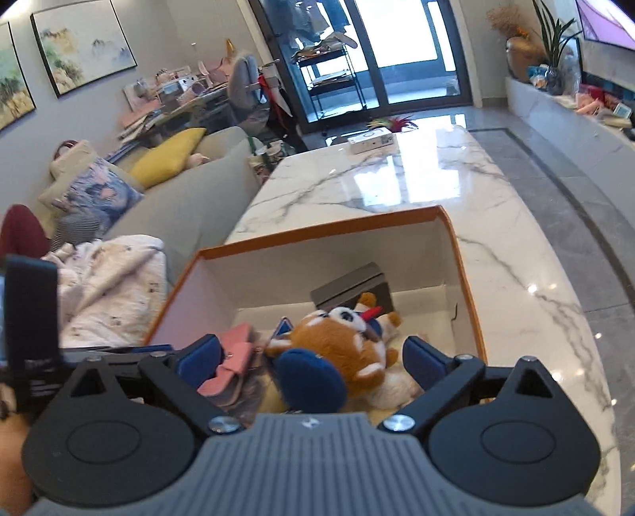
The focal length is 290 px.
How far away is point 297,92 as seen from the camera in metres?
2.383

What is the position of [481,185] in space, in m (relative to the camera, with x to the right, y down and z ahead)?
(0.311, -0.152, 0.467)

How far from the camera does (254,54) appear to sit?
6.986ft

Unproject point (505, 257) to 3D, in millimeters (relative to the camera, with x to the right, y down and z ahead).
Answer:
(255, -14, 332)

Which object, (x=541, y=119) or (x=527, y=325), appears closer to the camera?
(x=527, y=325)

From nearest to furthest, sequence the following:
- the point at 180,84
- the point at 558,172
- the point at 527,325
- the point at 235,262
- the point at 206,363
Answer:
the point at 206,363 → the point at 527,325 → the point at 235,262 → the point at 558,172 → the point at 180,84

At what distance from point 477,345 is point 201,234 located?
1.048 metres

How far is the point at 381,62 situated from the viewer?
2.193 meters

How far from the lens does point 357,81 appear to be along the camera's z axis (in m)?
2.126

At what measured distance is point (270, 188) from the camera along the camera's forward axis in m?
0.755

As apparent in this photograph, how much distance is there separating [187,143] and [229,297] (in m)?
1.338

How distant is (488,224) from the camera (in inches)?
15.26

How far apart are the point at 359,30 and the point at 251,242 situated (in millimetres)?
2646

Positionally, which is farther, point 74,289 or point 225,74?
point 225,74

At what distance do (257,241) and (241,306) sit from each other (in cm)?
12.6

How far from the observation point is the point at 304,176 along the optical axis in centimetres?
74.1

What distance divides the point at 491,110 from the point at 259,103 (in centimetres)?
184.2

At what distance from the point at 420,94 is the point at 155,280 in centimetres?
268.5

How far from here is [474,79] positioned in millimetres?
1877

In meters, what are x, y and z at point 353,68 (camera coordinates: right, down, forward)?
(0.345, -1.643, 2.037)

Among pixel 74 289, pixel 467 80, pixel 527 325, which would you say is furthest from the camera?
pixel 467 80

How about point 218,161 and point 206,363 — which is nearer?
point 206,363

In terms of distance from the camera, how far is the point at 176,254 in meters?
0.931
